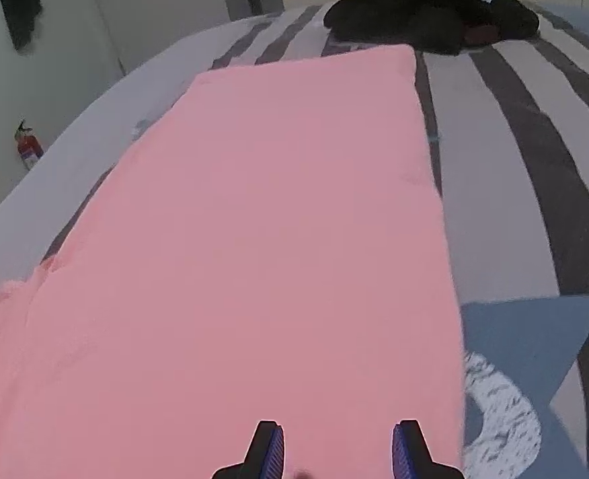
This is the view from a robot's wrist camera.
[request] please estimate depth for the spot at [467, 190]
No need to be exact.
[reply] 25 centimeters
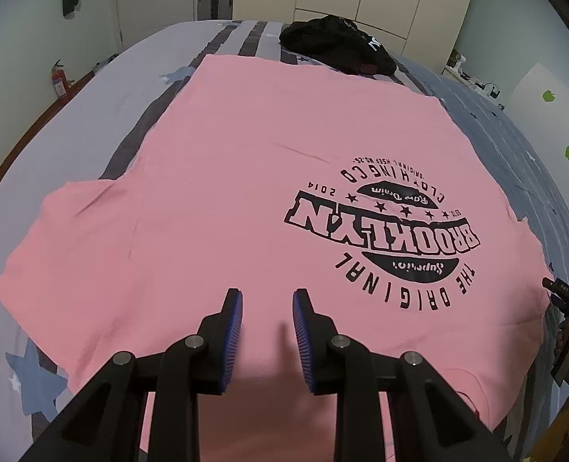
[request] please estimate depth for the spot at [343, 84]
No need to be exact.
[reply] 42 centimeters
